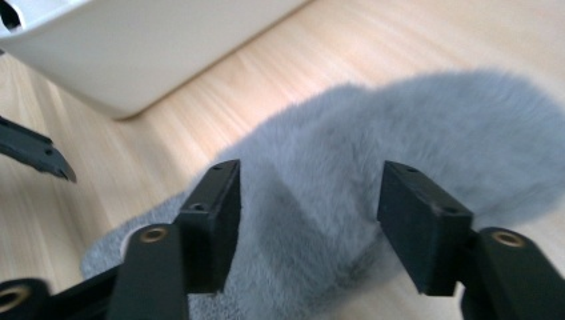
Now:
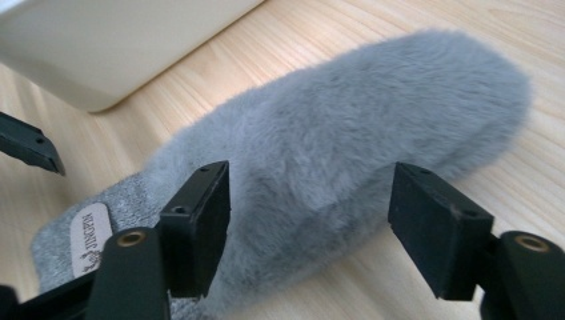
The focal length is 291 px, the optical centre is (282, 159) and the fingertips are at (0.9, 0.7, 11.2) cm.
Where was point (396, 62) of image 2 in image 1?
[452, 102]
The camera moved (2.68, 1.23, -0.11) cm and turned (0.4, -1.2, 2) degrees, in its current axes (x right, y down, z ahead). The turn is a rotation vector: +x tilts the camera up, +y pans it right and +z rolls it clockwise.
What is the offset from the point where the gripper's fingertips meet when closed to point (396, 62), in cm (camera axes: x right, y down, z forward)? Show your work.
Match in image 1: (452, 102)
Lens distortion: small
Without the rotation = (452, 102) rotated by (-0.4, 1.2, -2) degrees = (458, 97)
Disparity in x = 458 - 396 = 62 px
Pixels from centre = 458 - 282 = 176 px
Depth = (focal length * move right - pixels from centre * move ahead) / disparity = (291 * 2.68 - 176 * (-0.11)) / 62 = (779.88 - (-19.36)) / 62 = 799.24 / 62 = 12.9 cm
Right of the camera = (x - centre x) * depth / focal length = (396 - 282) * 12.9 / 291 = 5.1 cm
Down from the camera = (y - centre y) * depth / focal length = (62 - 159) * 12.9 / 291 = -4.3 cm
From the fingertips = (right, down, depth) - fingertips = (5.1, -4.3, 12.9) - (0.9, 0.7, 11.2) = (4.2, -5.0, 1.7) cm
Between the fingers? no
